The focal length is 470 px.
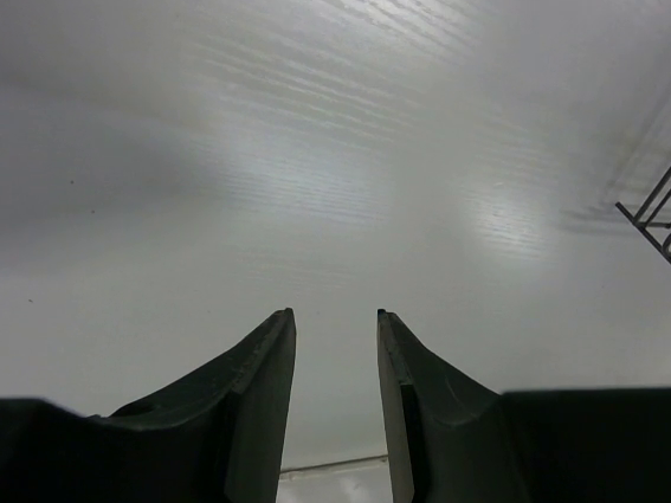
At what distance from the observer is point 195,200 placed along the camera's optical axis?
19.4cm

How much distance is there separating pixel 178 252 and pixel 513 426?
193 millimetres

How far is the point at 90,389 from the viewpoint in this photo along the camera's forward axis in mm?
236

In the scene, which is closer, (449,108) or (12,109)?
(12,109)

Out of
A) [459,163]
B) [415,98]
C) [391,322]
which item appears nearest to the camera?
[391,322]

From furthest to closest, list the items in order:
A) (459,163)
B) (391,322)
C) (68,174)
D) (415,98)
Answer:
(459,163) → (415,98) → (68,174) → (391,322)

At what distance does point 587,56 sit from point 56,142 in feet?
0.755

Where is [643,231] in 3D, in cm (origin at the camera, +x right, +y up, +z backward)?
(20.5, 1.4, -29.9)

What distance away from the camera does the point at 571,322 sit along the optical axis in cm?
37.3

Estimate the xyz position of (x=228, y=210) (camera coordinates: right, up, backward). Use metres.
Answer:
(-0.046, 0.018, -0.202)

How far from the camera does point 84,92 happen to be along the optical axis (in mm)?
157

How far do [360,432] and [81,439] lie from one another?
0.348 metres

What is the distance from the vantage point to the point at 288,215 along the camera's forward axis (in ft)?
0.704

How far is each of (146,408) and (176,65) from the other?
0.417ft

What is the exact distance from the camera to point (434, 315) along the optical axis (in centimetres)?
30.2

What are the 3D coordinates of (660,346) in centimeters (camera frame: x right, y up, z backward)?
(35.2, -10.2, -48.1)

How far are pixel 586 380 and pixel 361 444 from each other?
0.828ft

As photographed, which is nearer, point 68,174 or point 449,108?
point 68,174

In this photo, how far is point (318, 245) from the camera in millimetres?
232

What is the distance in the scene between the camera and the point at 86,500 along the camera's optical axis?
0.042 m

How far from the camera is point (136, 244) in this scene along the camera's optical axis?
197 mm

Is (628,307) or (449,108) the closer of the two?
(449,108)

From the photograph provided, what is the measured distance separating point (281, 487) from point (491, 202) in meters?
0.268
